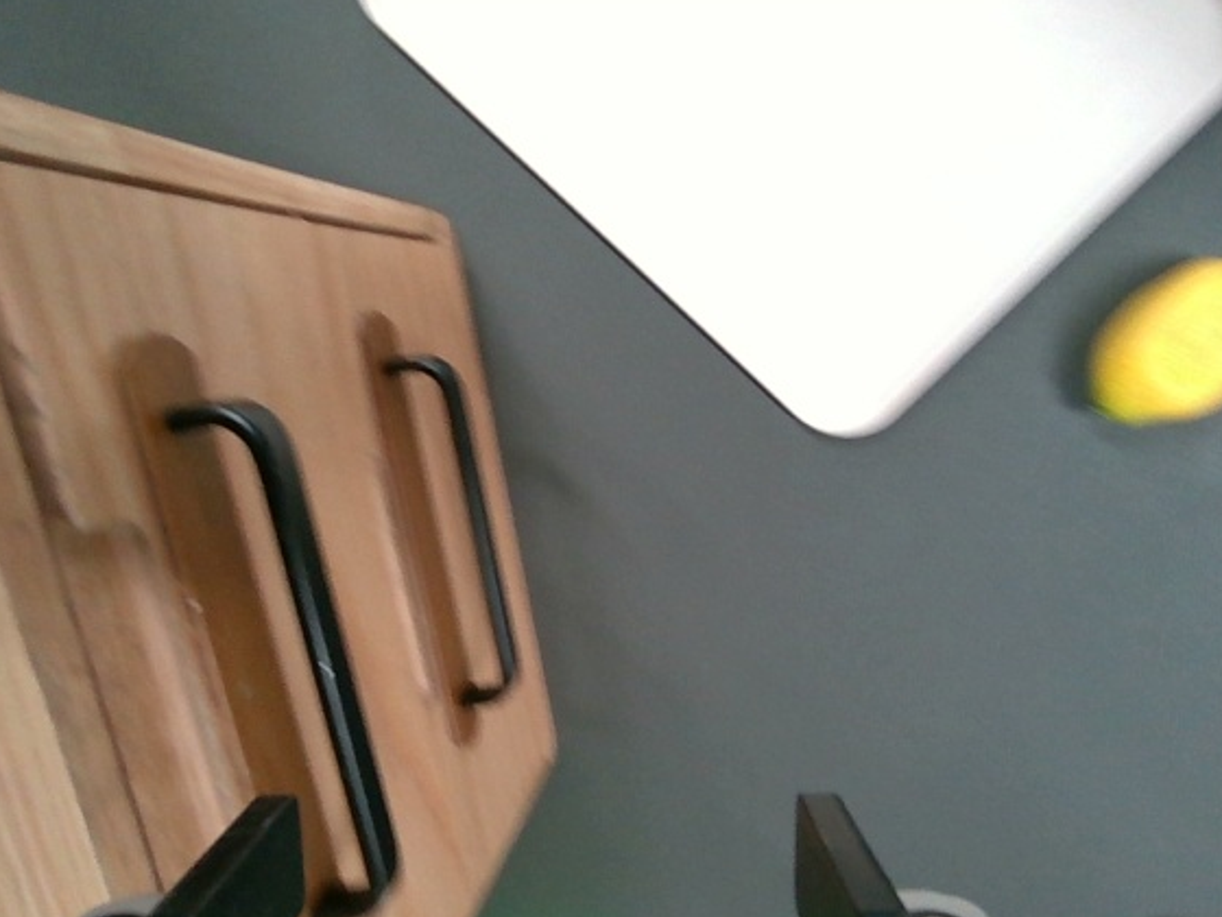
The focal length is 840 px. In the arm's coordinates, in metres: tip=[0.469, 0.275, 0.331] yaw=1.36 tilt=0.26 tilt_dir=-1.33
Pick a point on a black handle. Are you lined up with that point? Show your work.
Black handle: pixel (245, 420)
Going straight down, the gripper lands at: (719, 469)
Error right in the image ≈ -0.115 m
Error up in the image ≈ 0.061 m
Image right, in the arm's axes = (cos(yaw), sin(yaw)) = (cos(1.36), sin(1.36)) = (0.209, 0.978)
Image up, in the arm's axes = (-sin(yaw), cos(yaw)) = (-0.978, 0.209)
Move = error right · image right + error up · image up = -0.115 · (0.209, 0.978) + 0.061 · (-0.978, 0.209) = (-0.084, -0.100) m
Goal = tip + move = (0.469, 0.275) + (-0.084, -0.100) = (0.385, 0.175) m
Length of the move = √((-0.084)² + (-0.100)²) = 0.131 m
Lined up (within 0.02 m)? 0.131 ≥ 0.02, so no
